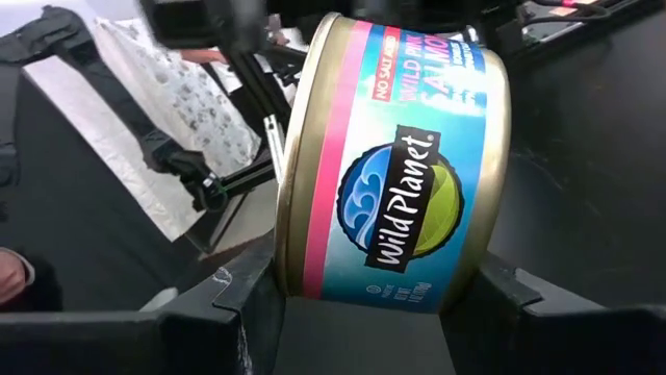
In real life, the can is about 7.0 centimetres long.
A gripper closing on the can needs an opening of about 4.7 centimetres.
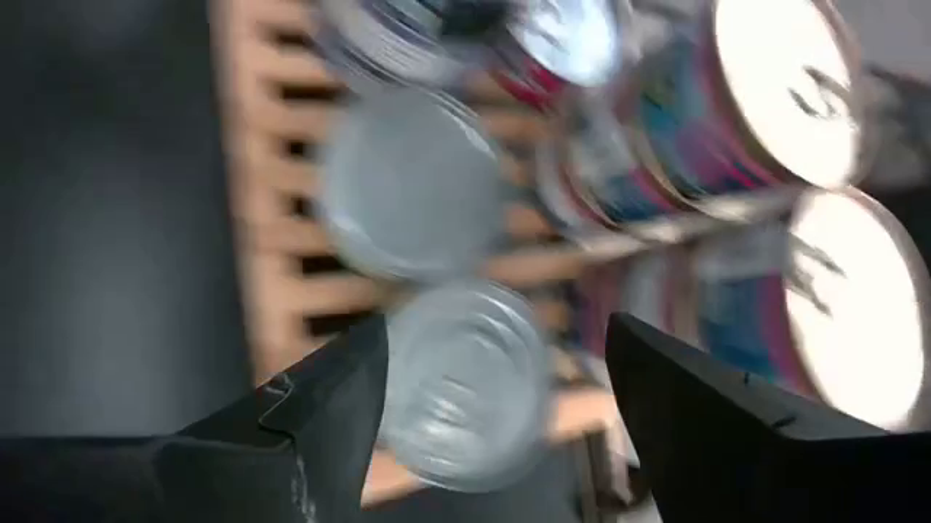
A gripper closing on the lid near <412, 195> needs an opening of about 8.0 centimetres.
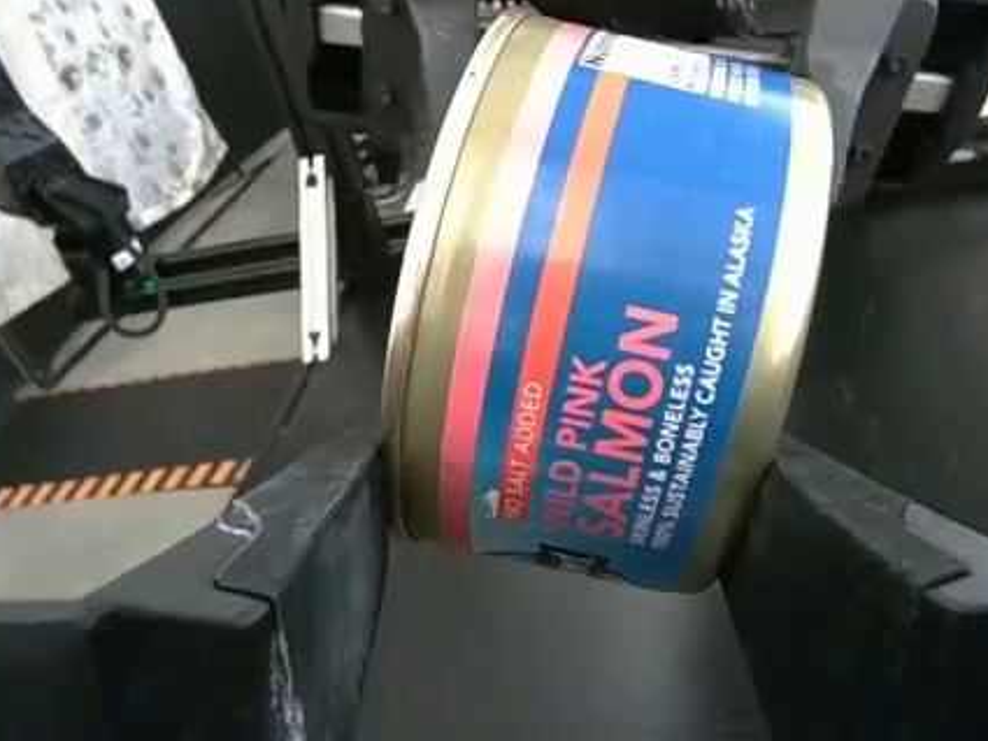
A gripper closing on the blue-and-red labelled can needs an opening of about 4.6 centimetres.
